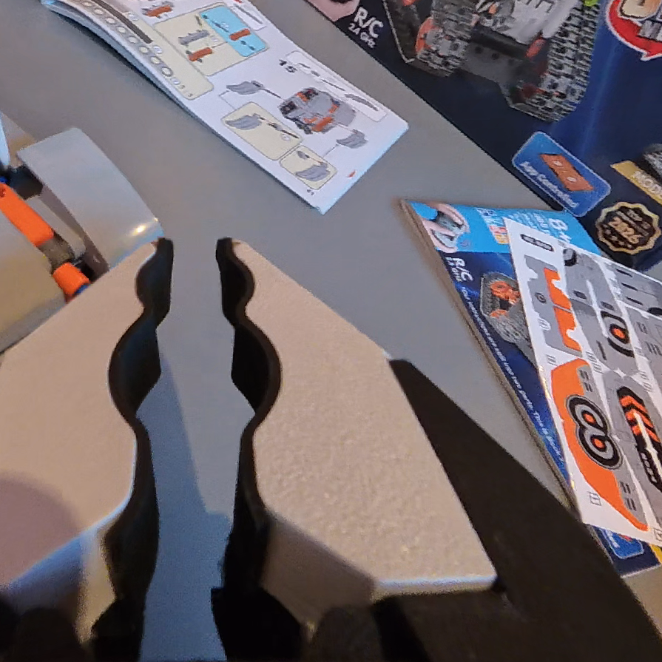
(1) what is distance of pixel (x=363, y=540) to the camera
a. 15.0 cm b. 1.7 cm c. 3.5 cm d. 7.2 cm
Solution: d
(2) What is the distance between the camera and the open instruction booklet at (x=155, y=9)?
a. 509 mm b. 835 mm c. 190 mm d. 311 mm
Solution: d
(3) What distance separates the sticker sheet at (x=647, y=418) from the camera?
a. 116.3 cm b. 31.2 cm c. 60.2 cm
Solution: b
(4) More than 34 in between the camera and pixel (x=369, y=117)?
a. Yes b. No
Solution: b
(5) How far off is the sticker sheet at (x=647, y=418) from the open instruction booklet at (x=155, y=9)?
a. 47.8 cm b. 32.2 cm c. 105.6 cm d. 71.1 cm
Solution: b
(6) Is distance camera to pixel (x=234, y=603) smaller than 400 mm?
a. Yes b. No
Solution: a
